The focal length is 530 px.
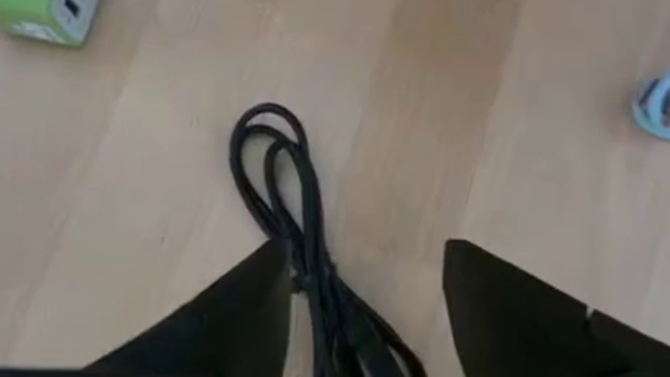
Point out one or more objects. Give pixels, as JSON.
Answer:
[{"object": "cable", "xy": [308, 255]}]

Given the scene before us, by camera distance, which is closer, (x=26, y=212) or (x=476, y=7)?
(x=26, y=212)

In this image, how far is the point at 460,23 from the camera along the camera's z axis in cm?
21.3

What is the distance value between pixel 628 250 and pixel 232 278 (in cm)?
16.8

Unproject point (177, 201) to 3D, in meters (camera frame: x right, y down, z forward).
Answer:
(-0.059, 0.005, 0.195)

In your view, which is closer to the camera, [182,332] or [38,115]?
[182,332]

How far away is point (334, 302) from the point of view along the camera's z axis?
0.181 metres

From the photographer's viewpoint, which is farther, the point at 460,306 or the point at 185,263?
the point at 185,263

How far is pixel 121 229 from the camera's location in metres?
0.192

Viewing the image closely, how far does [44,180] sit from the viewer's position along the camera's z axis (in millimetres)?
194

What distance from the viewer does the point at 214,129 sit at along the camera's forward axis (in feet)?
0.659

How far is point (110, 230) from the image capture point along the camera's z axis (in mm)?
192

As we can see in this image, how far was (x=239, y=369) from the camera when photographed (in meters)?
0.066

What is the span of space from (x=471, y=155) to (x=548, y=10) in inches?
2.76

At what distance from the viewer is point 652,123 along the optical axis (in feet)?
0.658

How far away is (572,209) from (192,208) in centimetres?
14.1

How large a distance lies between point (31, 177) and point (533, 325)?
0.621 ft

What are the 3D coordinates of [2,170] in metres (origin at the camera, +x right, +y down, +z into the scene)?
(-0.128, -0.007, 0.194)
